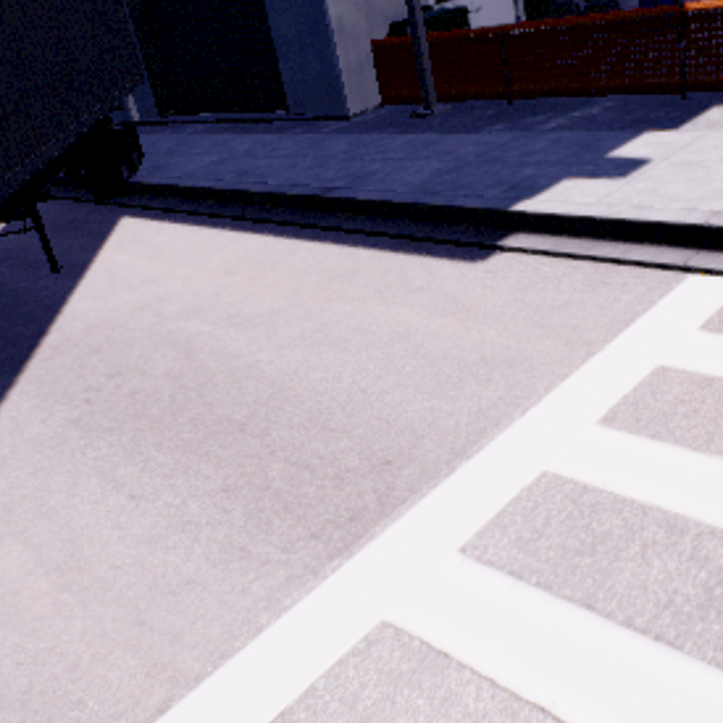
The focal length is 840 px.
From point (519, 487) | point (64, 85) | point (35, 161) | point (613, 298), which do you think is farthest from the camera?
point (64, 85)

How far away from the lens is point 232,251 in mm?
10158

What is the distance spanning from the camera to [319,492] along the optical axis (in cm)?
527

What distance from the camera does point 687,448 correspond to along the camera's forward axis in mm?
4940

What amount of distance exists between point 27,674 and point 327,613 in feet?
5.16

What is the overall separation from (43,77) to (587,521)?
9.73 meters

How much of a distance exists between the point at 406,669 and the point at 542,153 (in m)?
7.74

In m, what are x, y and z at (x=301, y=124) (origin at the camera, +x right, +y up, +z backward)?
(-1.20, 4.68, -16.32)

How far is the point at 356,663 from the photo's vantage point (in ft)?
13.1

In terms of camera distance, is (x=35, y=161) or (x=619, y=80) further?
(x=619, y=80)

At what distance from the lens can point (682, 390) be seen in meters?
5.49

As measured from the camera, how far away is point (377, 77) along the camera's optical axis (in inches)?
620

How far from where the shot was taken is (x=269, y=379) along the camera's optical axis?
6824mm

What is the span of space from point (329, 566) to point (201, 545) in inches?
34.5

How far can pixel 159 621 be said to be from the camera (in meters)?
4.52

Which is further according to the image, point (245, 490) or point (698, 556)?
point (245, 490)

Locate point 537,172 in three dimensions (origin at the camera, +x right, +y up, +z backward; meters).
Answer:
(2.01, 2.19, -9.59)

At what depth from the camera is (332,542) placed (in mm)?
4813

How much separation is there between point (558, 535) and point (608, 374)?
1708mm

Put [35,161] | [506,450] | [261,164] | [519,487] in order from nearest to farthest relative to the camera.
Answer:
[519,487] → [506,450] → [35,161] → [261,164]

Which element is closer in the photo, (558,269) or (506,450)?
(506,450)

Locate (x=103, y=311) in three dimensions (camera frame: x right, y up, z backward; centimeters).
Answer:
(-282, 56, -913)

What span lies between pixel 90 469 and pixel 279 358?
1.83 metres
